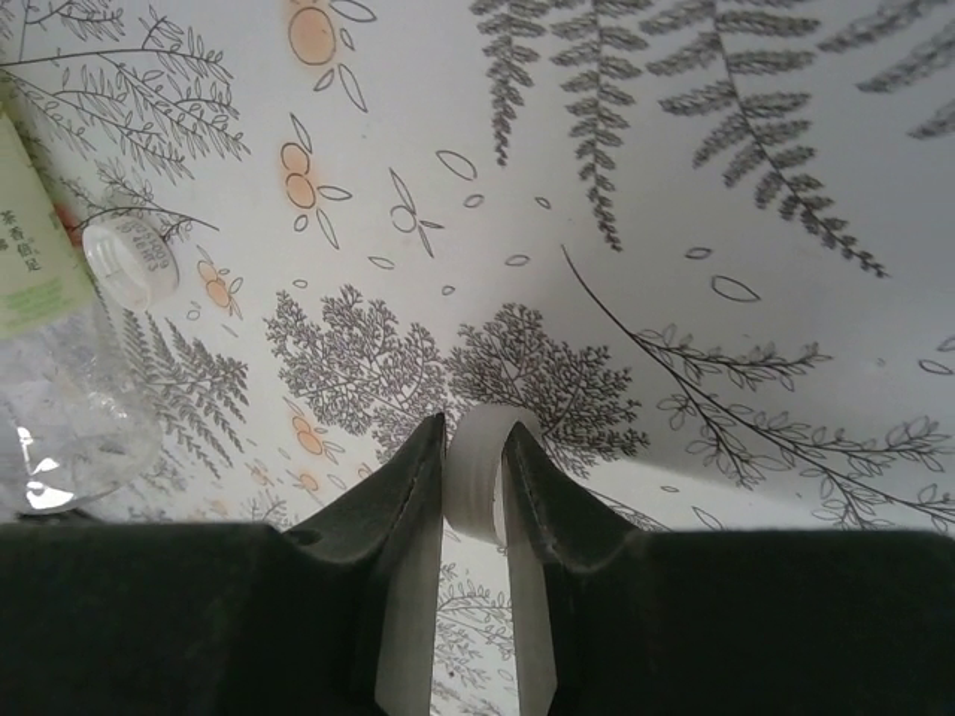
Input: In the camera view, is neither 'the gripper is left of the yellow-label bottle near (45, 279)' nor 'the yellow-label bottle near (45, 279) is right of the gripper' false?
A: yes B: no
Output: B: no
Input: Is a leftward sweep from the image centre the one that risks meeting the small white cap near (130, 260)?
A: no B: yes
Output: B: yes
